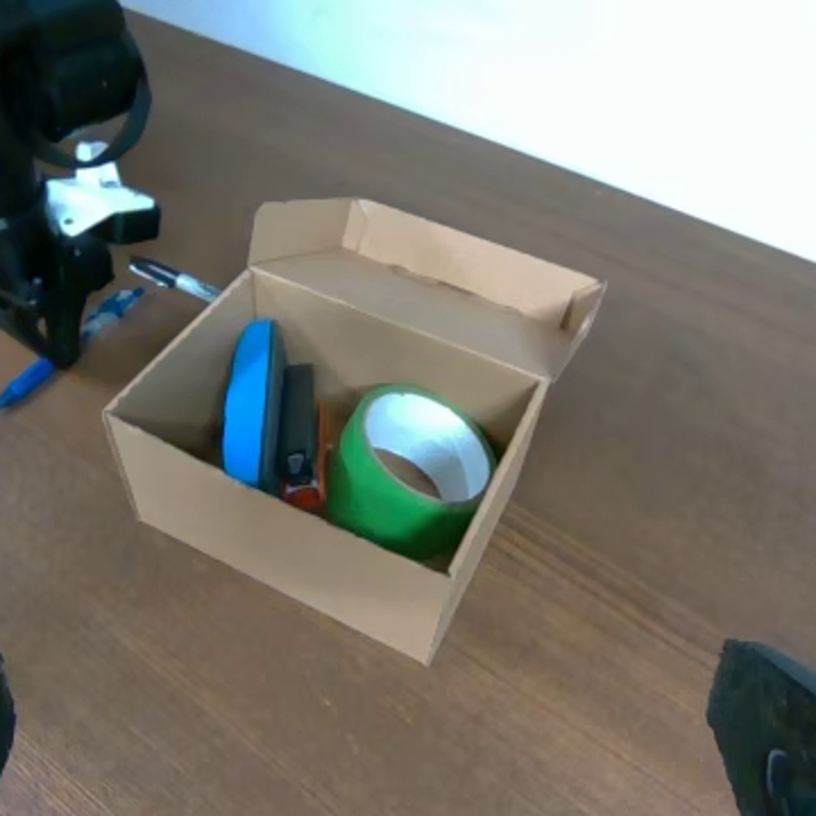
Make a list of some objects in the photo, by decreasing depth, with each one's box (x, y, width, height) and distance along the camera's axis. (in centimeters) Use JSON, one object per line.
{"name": "cardboard box", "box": [104, 199, 501, 465], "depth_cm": 46.0}
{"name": "blue round object", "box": [222, 320, 64, 176], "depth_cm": 40.7}
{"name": "green tape roll", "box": [326, 385, 170, 175], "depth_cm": 39.5}
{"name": "red object", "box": [283, 403, 52, 112], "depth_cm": 38.3}

